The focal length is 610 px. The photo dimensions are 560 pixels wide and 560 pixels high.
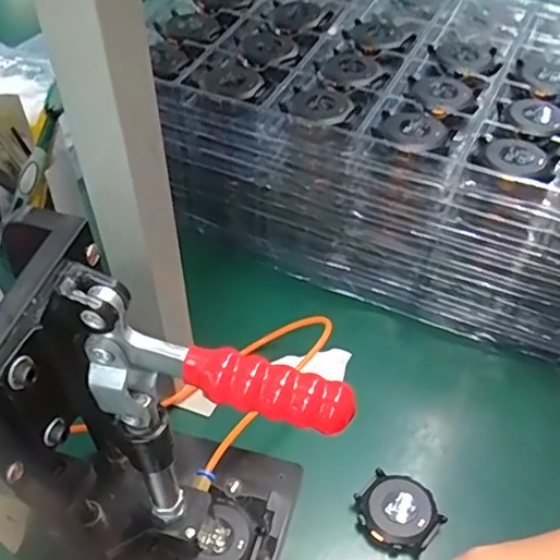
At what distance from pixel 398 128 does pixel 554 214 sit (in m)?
0.120

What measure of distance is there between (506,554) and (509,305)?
0.199 metres

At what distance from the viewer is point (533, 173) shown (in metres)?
0.418

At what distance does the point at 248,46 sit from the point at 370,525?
38.0 centimetres

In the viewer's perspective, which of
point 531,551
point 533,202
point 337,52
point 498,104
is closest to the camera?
point 531,551

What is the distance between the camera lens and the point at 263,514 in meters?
0.352

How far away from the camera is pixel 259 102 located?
0.471 m

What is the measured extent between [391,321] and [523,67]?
0.719 feet

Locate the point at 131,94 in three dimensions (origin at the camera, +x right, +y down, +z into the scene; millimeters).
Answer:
(-64, -76, 281)

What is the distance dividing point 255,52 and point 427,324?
10.00 inches

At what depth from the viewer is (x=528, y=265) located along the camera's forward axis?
43.7 cm

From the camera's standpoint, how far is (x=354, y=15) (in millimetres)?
571

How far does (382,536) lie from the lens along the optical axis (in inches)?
14.30

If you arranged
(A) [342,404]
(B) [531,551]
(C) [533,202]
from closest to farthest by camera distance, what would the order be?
(A) [342,404] → (B) [531,551] → (C) [533,202]

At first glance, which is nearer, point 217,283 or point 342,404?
point 342,404

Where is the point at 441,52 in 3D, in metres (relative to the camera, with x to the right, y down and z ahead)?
(0.129, -0.174, 0.524)

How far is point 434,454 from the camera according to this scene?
0.414 metres

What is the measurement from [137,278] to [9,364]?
0.155 m

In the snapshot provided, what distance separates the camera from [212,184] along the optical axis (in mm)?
518

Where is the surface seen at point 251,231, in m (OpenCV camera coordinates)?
(-0.024, -0.037, 0.533)

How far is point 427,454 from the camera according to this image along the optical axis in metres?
0.414

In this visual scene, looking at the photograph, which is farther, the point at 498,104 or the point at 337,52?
the point at 337,52

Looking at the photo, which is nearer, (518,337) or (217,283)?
(518,337)
